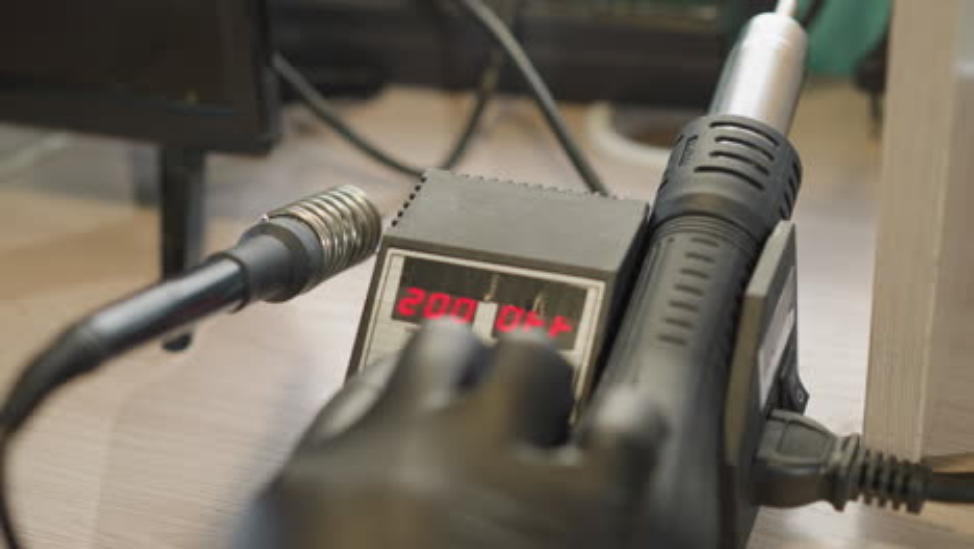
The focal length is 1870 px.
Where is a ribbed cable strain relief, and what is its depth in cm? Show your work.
Position in the image: (879, 479)
Edges: (841, 466), (927, 491)
Apparent size = sqrt((927 - 841)^2 + (491 - 466)^2) = 90 px
Physical size ≈ 3.2 cm
Depth = focal length * physical size / apparent size = 1870 * 3.2 / 90 = 66.5 cm
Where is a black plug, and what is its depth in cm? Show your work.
Position in the image: (831, 468)
Edges: (758, 454), (937, 498)
Apparent size = sqrt((937 - 758)^2 + (498 - 454)^2) = 184 px
Physical size ≈ 6.7 cm
Depth = focal length * physical size / apparent size = 1870 * 6.7 / 184 = 68.1 cm
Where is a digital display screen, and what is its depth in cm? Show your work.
Position in the image: (490, 300)
Edges: (398, 285), (581, 315)
Apparent size = sqrt((581 - 398)^2 + (315 - 285)^2) = 185 px
Physical size ≈ 6.6 cm
Depth = focal length * physical size / apparent size = 1870 * 6.6 / 185 = 66.7 cm
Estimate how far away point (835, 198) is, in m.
1.002
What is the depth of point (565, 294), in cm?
65.3
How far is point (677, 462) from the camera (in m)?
0.586
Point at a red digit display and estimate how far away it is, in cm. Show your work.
Position in the image: (467, 315)
Edges: (396, 302), (573, 331)
Apparent size = sqrt((573 - 396)^2 + (331 - 302)^2) = 179 px
Physical size ≈ 6.4 cm
Depth = focal length * physical size / apparent size = 1870 * 6.4 / 179 = 66.9 cm
